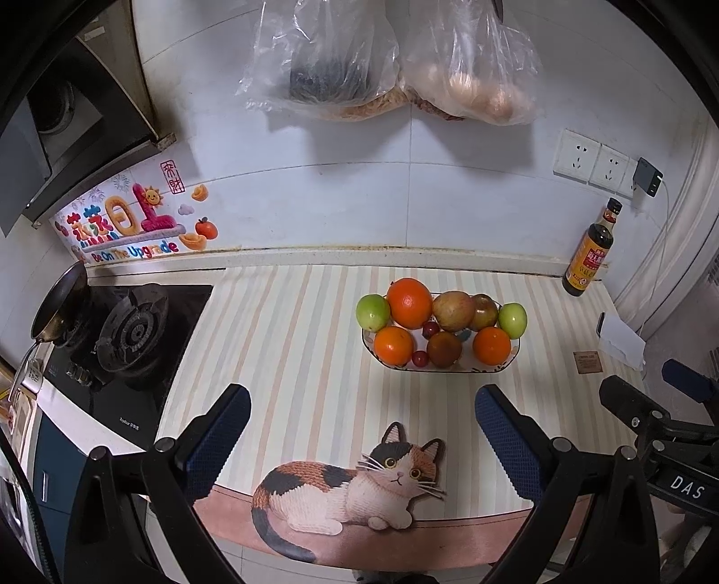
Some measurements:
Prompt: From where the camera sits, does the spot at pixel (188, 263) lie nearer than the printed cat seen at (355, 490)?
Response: No.

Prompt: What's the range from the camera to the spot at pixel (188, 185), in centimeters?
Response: Approximately 45.1 cm.

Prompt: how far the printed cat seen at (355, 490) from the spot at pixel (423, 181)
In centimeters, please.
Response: Approximately 49.8 cm.

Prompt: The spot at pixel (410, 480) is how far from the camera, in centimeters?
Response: Approximately 32.8 cm.

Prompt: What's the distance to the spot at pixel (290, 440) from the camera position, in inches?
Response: Approximately 14.7 in.

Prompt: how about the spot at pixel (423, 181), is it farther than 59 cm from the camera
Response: No.

